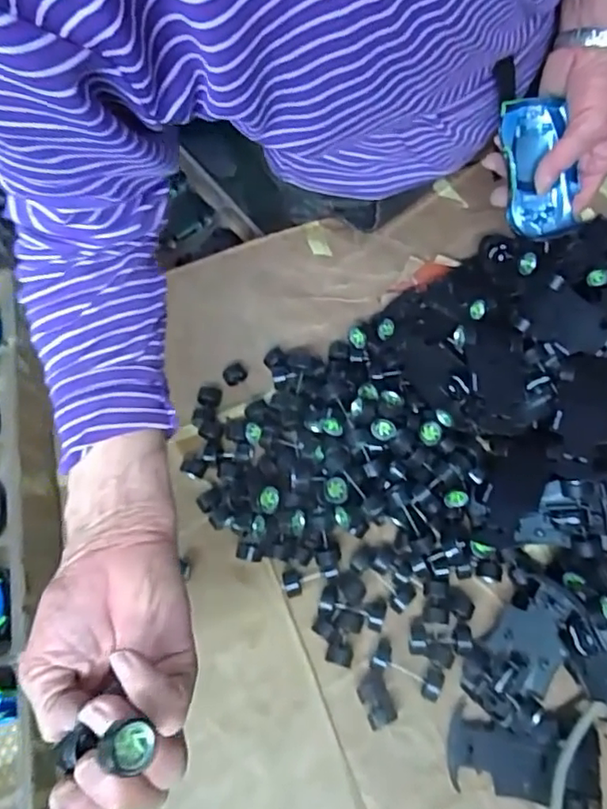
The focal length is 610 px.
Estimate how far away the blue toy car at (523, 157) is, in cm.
48.4
